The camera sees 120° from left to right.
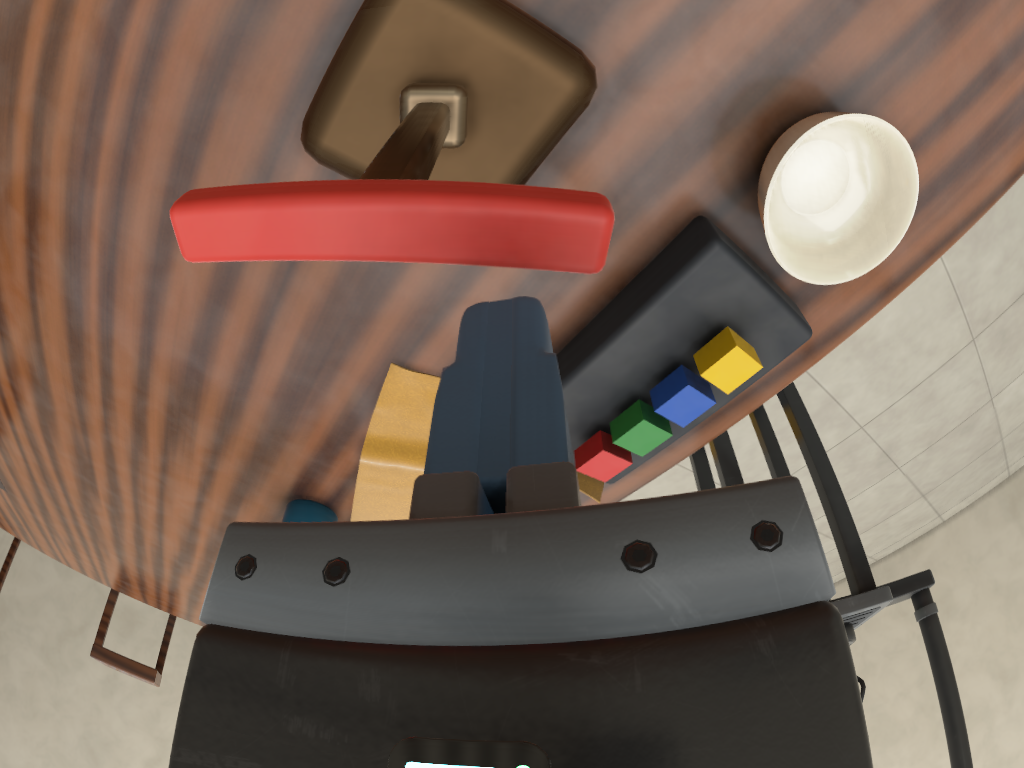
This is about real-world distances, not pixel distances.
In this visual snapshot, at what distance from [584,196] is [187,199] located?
0.345 feet

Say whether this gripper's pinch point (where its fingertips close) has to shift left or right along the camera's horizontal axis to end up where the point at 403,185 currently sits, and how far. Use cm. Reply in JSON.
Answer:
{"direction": "left", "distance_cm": 2.7}

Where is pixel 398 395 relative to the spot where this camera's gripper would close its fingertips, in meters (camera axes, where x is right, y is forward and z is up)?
(-0.093, 0.262, -0.017)

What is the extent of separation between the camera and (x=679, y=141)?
9.56 inches

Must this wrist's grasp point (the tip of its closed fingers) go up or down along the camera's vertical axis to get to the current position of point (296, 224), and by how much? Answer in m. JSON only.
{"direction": "up", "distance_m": 0.032}

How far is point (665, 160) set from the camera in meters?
0.252

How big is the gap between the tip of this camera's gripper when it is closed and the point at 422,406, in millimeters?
283

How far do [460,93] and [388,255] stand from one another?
0.359 feet

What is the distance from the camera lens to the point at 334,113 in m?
0.195

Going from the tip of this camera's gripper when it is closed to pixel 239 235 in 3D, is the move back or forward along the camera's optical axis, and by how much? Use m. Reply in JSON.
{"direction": "back", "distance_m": 0.021}

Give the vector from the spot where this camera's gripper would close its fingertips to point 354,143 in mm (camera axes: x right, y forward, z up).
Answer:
(-76, 75, 107)

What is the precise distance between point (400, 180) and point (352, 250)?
21 millimetres

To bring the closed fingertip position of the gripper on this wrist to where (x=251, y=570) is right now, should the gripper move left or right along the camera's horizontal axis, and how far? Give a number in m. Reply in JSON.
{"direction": "left", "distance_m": 0.043}

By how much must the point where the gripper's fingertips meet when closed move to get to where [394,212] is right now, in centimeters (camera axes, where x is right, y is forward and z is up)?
(-2.8, -2.3, 3.3)

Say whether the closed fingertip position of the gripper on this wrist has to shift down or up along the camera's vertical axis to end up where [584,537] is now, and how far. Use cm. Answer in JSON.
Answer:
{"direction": "down", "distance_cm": 2.8}

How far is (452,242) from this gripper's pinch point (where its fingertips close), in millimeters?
35

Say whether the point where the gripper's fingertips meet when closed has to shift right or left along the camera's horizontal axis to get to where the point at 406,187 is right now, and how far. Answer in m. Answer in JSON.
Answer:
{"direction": "left", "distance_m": 0.026}

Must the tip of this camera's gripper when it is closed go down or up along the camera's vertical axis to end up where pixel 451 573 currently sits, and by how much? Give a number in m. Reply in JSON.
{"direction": "down", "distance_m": 0.033}

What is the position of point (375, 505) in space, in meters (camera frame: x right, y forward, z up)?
(-0.153, 0.524, -0.136)

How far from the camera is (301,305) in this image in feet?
1.076
